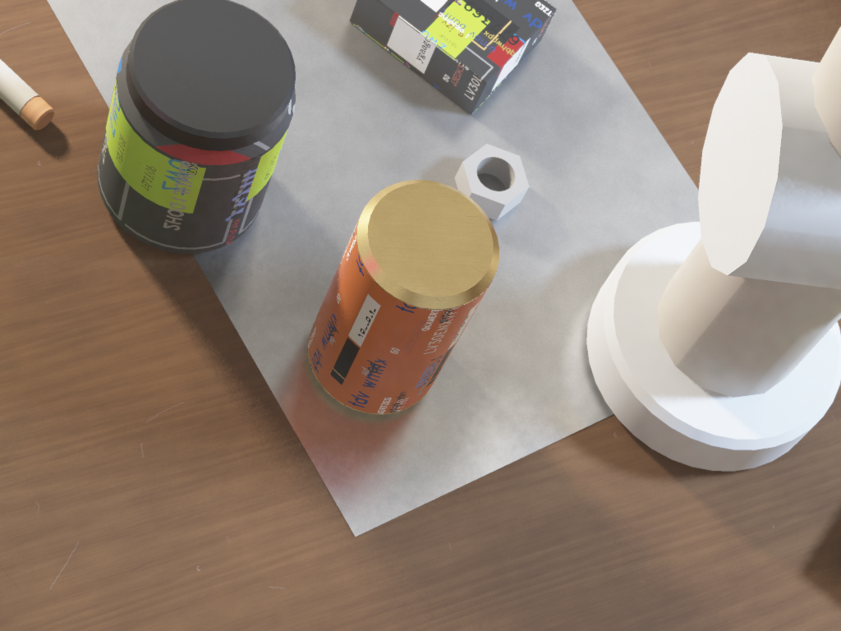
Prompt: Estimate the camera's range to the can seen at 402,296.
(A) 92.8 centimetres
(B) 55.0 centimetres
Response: A

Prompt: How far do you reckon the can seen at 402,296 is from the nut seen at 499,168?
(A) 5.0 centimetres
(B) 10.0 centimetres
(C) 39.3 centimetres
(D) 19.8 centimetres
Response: D

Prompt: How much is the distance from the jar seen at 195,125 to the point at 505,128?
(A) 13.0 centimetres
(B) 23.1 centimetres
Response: B

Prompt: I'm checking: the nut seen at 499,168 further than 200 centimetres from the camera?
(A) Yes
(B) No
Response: B

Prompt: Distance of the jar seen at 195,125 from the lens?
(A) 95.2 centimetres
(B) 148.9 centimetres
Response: A

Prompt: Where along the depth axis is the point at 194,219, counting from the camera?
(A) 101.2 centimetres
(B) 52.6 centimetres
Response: A

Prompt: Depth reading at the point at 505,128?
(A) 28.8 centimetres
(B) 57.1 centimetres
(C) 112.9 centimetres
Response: C

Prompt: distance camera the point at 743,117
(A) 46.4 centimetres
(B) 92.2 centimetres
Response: B

